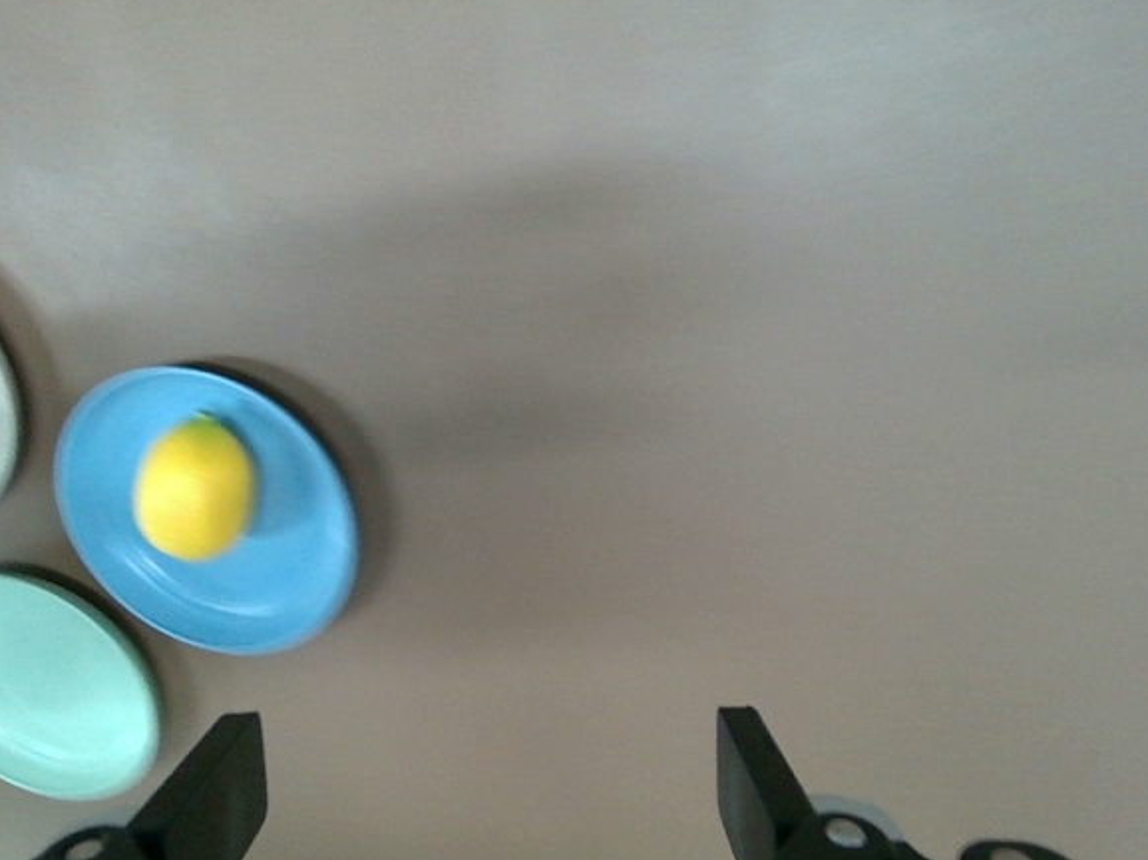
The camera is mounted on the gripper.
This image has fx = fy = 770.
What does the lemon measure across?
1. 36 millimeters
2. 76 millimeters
2. 76 millimeters
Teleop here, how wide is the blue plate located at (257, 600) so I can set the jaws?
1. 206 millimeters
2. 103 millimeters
1. 206 millimeters
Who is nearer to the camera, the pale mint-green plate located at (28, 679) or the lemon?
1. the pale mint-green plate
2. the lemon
2. the lemon
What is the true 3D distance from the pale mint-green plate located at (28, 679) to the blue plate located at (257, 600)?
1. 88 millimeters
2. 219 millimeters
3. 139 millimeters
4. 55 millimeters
2. 219 millimeters
